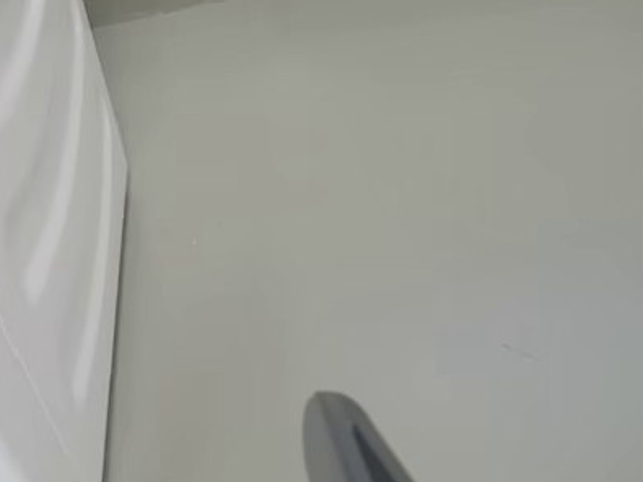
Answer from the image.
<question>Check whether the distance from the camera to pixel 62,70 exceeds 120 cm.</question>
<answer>no</answer>
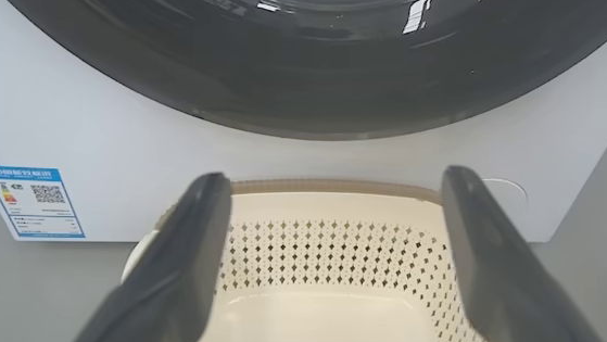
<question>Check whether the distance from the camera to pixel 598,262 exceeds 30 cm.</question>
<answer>yes</answer>
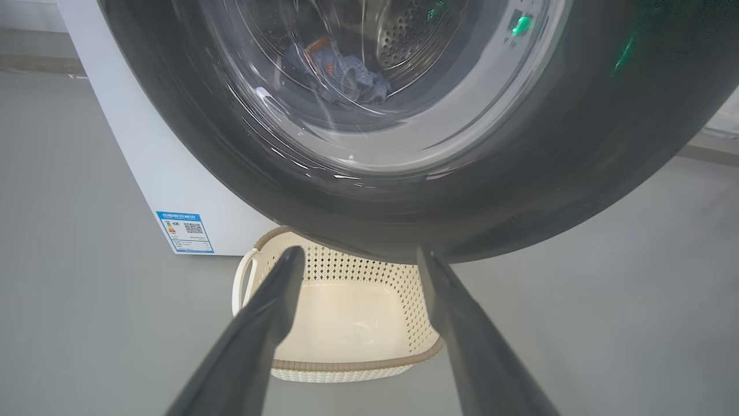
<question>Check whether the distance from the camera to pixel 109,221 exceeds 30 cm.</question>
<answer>yes</answer>
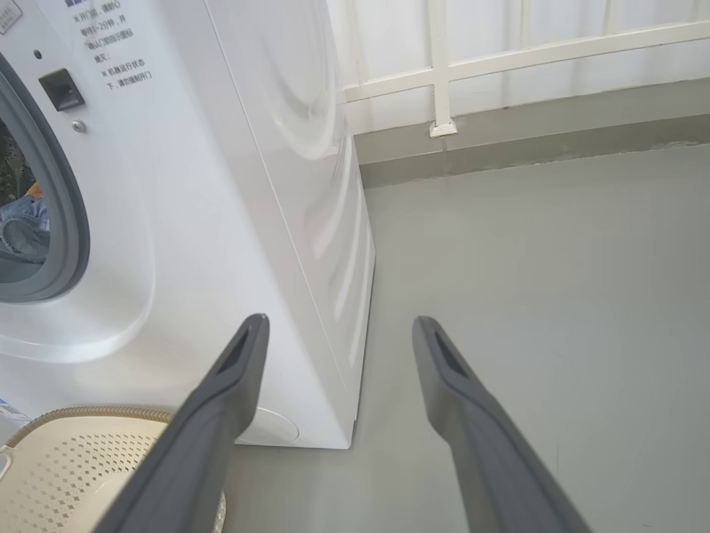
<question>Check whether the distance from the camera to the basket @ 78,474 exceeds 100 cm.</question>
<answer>no</answer>
